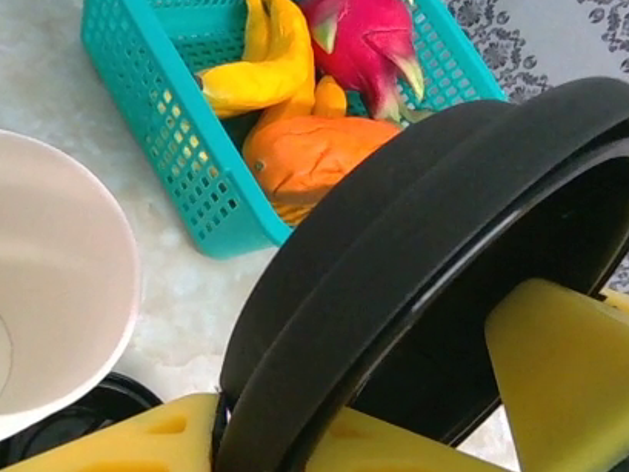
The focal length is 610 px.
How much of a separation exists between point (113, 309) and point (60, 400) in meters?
0.036

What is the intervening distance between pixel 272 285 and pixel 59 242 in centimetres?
14.8

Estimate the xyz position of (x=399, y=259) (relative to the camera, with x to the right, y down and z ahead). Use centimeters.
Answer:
(0.8, 0.2, 6.1)

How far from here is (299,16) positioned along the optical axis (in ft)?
1.596

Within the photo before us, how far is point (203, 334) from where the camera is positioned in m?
0.380

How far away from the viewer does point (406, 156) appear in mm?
78

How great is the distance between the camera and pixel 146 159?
0.409 metres

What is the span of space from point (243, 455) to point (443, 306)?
7.2 centimetres

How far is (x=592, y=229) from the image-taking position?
11.2 centimetres

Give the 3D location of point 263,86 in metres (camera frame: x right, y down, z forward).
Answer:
(-0.035, -0.102, 0.407)

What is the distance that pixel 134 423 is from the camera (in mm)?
80

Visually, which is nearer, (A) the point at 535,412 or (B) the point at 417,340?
(A) the point at 535,412

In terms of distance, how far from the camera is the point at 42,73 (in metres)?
0.381

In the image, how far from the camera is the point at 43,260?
0.695ft

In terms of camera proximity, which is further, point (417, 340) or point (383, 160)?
point (417, 340)

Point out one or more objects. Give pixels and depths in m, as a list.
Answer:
- teal basket (142, 94): 0.368 m
- black lid (434, 232): 0.061 m
- pink dragon fruit (365, 25): 0.507 m
- orange fruit (311, 156): 0.389 m

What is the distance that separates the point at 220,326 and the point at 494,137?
0.342 meters

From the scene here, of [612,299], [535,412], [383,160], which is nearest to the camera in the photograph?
[383,160]
